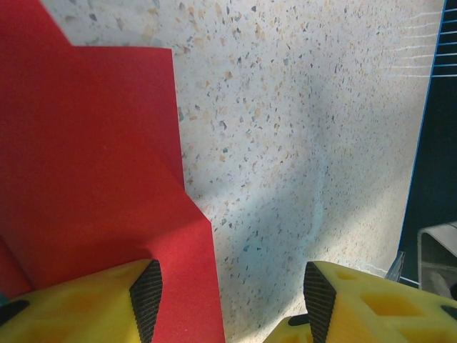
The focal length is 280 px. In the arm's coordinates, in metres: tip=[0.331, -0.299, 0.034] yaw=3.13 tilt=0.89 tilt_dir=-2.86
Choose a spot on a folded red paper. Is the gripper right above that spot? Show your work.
Folded red paper: at (93, 158)
Where the gripper would land: (190, 251)
Gap right in the image ≈ -0.031 m
Gap up in the image ≈ 0.042 m
Image right, in the arm's axes = (cos(yaw), sin(yaw)) = (cos(3.13), sin(3.13)) = (-1.000, 0.012)
Image up, in the arm's axes = (-sin(yaw), cos(yaw)) = (-0.012, -1.000)
Move = gap right * image right + gap up * image up = -0.031 * (-1.000, 0.012) + 0.042 * (-0.012, -1.000) = (0.030, -0.042) m
Target = tip + move = (0.331, -0.299) + (0.030, -0.042) = (0.361, -0.341) m
Length of the move = sqrt(0.030^2 + (-0.042)^2) = 0.052 m
Lined up (within 0.02 m)? 0.052 >= 0.02, so no
